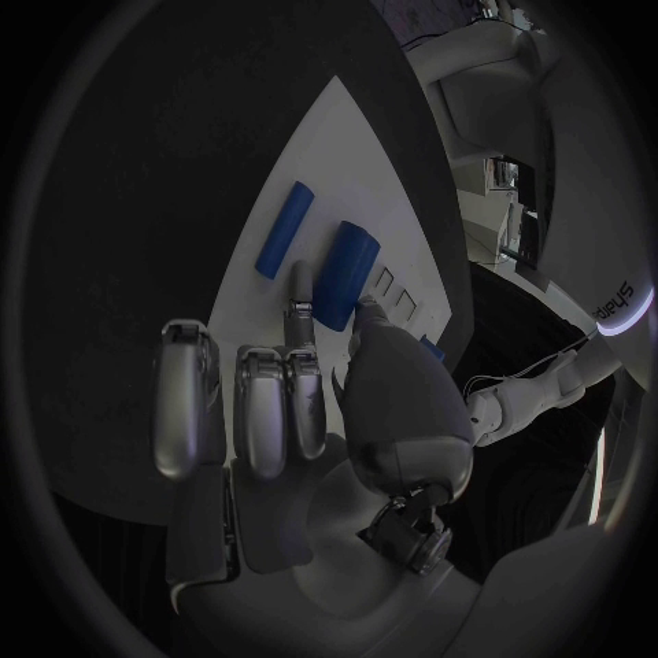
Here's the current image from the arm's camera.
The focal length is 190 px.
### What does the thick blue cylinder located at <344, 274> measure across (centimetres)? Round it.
3 cm.

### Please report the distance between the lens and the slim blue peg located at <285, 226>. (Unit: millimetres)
100 mm.

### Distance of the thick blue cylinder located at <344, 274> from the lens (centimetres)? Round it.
12 cm.

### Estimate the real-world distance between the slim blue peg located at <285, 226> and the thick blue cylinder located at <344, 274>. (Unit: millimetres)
46 mm.

